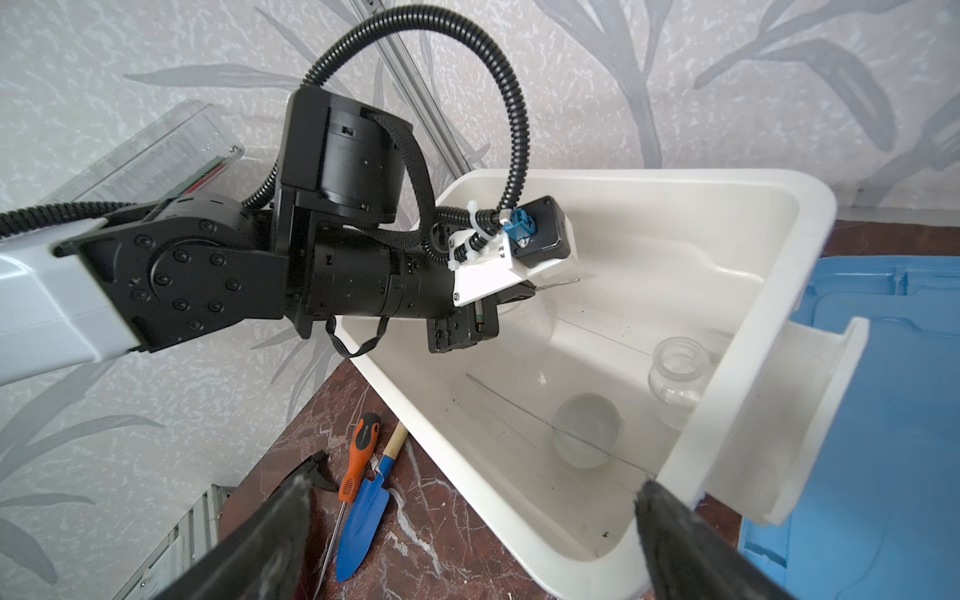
The blue lid's position minus the fingertip position, in camera axes x right, y down, z forward, units of millimetres: what is it?
244, 83, 110

